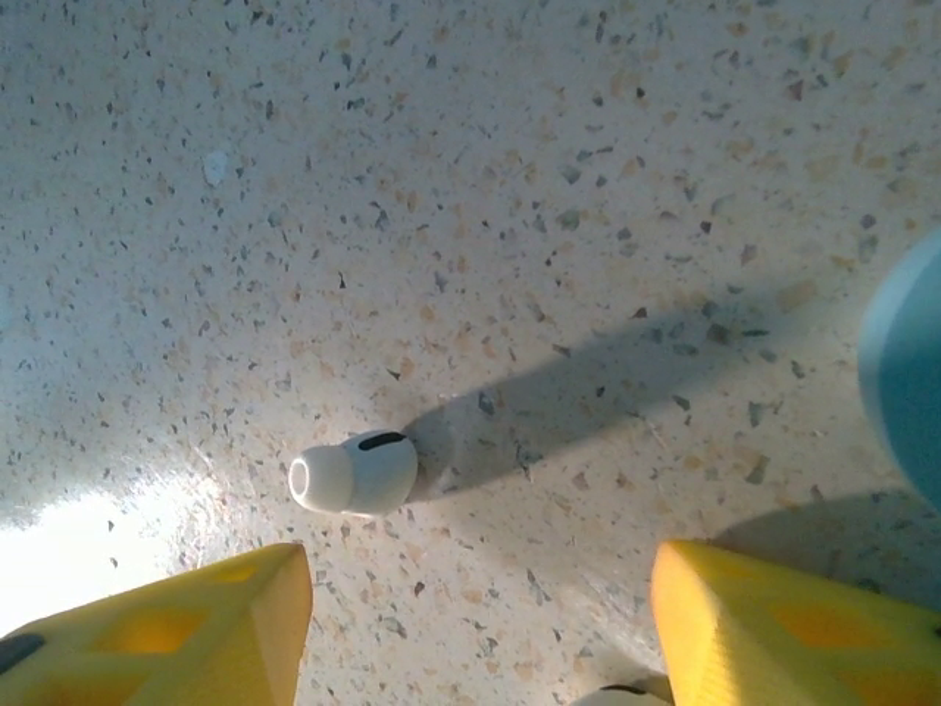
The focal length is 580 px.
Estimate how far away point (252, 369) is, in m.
0.130
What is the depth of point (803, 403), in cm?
8.1
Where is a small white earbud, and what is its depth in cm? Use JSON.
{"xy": [360, 477], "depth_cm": 10.0}
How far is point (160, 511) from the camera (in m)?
0.152
